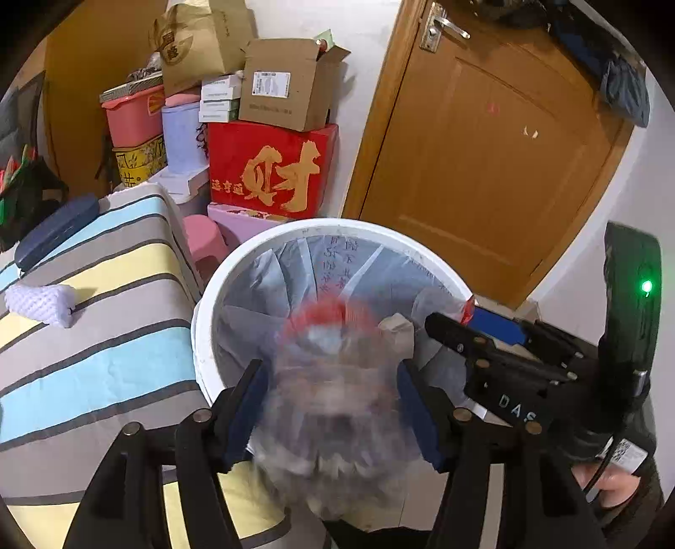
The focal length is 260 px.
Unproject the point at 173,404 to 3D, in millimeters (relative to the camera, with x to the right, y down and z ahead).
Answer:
(-97, 66, 124)

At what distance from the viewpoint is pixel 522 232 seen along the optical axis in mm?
754

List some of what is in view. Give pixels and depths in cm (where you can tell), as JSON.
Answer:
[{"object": "white trash bin", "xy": [202, 320], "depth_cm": 15.8}, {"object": "striped cloth table", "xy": [97, 295]}, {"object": "clear plastic bottle", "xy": [333, 405]}, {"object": "wooden door", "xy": [484, 148], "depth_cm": 59.9}, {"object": "white foam net", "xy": [42, 302]}, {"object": "dark blue case", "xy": [55, 230]}]

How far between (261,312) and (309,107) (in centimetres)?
55.2

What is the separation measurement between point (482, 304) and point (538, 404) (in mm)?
1071

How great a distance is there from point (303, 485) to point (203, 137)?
0.921m

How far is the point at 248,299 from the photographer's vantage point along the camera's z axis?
22.8 cm

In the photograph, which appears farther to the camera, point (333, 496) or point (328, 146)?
point (328, 146)

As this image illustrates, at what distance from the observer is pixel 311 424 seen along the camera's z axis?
113 millimetres

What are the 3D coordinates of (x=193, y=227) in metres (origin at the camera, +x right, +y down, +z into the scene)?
(-0.443, -0.212, 0.706)

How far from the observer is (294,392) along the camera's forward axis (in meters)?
0.126

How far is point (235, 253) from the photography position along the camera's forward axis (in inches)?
8.01

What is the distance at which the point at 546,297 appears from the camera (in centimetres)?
90.9

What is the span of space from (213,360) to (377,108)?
779 mm

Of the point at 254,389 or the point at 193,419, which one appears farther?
the point at 254,389

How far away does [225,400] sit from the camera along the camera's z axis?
0.079 m

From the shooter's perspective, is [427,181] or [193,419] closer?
[193,419]

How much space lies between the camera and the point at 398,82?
0.534 metres
